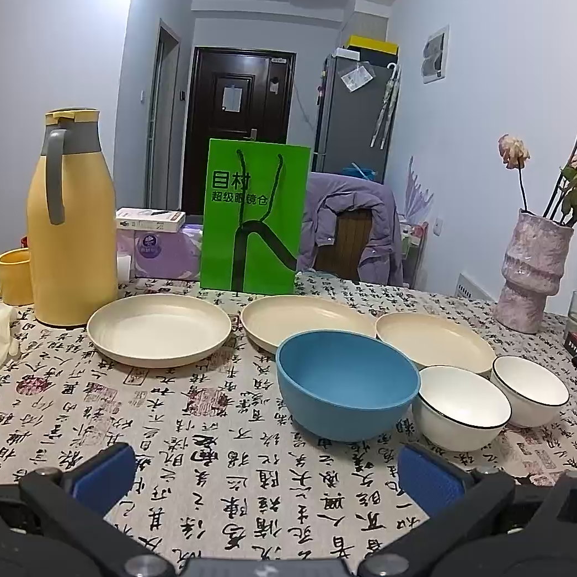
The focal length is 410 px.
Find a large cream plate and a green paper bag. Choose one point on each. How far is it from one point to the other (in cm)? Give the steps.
Large cream plate: at (151, 329), depth ≈ 57.2 cm
Green paper bag: at (256, 182), depth ≈ 65.3 cm
Offset across the image ≈ 28.8 cm
Depth offset = 65.3 − 57.2 = 8.1 cm
Straight-line distance = √(offset across the image² + depth offset²) = √(28.8² + 8.1²) = 29.9 cm
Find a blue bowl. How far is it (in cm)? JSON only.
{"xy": [347, 386], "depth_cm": 45.9}
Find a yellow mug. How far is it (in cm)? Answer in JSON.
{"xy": [14, 265], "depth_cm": 57.0}
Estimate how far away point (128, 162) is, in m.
2.843
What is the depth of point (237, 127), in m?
4.374
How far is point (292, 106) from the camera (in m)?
4.247
